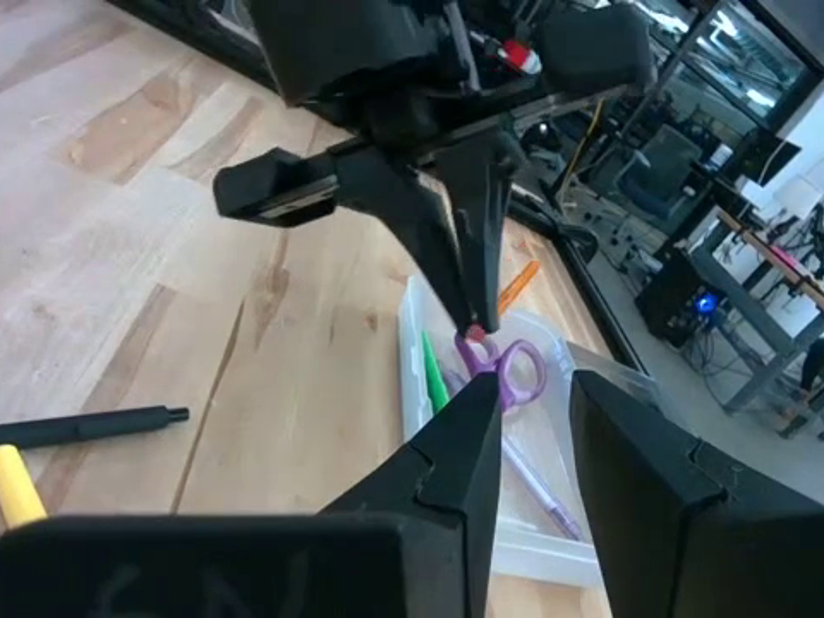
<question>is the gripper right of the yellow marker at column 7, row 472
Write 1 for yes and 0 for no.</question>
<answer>1</answer>
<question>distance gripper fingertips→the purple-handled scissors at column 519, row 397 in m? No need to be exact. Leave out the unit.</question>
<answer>0.28</answer>
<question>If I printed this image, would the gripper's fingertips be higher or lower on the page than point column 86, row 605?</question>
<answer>higher</answer>
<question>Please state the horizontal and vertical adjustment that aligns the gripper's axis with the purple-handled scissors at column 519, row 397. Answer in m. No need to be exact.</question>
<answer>right 0.01, then down 0.14</answer>
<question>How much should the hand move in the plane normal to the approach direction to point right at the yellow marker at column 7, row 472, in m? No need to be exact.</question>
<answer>left 0.17, then down 0.06</answer>
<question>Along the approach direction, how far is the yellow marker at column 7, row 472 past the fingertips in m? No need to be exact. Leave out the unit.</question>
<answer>0.06</answer>
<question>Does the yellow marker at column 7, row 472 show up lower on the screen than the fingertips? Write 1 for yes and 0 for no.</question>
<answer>1</answer>
